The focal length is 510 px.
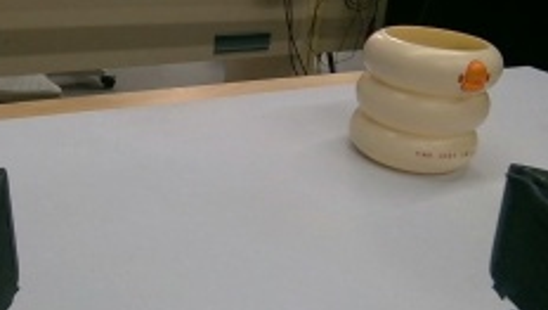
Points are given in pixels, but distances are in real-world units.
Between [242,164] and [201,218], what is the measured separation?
87 millimetres

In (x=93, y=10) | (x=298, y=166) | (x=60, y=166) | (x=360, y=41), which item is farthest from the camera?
(x=360, y=41)

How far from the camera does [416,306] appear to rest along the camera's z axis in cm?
28.5

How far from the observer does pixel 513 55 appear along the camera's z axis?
5.459 feet

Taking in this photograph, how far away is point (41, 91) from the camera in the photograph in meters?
1.850

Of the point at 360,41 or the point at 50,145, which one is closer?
the point at 50,145

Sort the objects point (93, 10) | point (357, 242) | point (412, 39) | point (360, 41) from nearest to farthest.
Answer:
point (357, 242), point (412, 39), point (93, 10), point (360, 41)

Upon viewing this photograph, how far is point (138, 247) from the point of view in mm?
294

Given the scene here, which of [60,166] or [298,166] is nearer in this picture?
[60,166]

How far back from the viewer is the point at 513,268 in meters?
0.094

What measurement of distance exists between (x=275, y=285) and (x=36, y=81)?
1.870 metres

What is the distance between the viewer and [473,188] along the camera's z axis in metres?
0.422

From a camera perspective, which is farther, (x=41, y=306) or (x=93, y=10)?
(x=93, y=10)

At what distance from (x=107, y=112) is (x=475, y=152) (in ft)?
1.107

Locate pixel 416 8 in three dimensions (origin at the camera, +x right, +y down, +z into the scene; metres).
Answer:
(0.418, -0.438, 1.607)

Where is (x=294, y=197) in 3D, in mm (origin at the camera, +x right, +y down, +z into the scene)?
(13, 30, 373)

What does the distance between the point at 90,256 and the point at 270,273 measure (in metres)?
0.102

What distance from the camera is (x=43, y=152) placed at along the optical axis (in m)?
0.384

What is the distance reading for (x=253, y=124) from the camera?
48.5cm

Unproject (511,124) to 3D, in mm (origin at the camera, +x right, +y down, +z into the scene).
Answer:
(238, -31, 562)

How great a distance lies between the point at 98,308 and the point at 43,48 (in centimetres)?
133.9

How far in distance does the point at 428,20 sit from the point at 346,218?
4.504 feet

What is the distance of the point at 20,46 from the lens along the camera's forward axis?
135.5 centimetres
